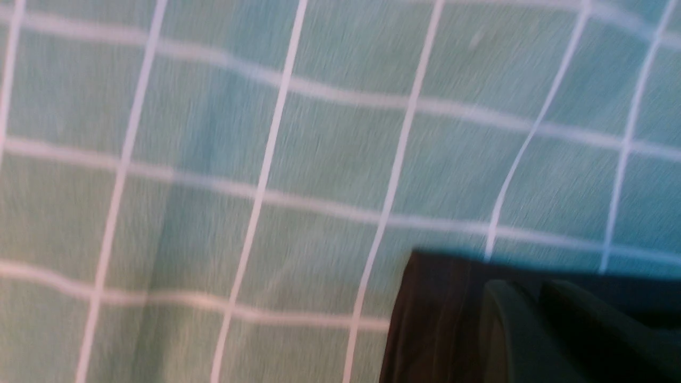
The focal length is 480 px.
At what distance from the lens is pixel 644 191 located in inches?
7.21

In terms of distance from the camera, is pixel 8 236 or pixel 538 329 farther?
pixel 8 236

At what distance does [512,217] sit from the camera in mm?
180

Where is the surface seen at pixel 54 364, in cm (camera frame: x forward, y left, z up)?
(16.8, 10.0, -5.8)

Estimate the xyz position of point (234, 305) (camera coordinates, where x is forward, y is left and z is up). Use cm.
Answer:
(17.2, 3.8, -3.9)

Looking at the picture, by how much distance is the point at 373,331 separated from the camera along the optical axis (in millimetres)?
177

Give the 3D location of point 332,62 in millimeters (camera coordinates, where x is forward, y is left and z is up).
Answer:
(170, 3, 48)

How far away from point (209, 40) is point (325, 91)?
4.3 centimetres

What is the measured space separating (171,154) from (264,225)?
0.133 feet

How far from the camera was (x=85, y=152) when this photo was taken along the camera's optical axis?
16.5 centimetres

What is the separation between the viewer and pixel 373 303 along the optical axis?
177 millimetres

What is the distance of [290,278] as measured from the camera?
17.4 centimetres

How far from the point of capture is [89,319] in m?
0.168

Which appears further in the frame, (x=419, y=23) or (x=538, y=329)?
(x=419, y=23)

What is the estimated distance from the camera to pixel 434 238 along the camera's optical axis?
0.178 m

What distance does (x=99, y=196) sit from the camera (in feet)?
0.545

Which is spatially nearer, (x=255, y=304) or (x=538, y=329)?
(x=538, y=329)

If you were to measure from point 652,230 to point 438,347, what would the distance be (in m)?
0.093

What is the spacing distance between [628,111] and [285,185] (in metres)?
0.131

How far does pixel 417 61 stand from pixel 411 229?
0.061 m

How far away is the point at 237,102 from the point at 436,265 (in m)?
0.093
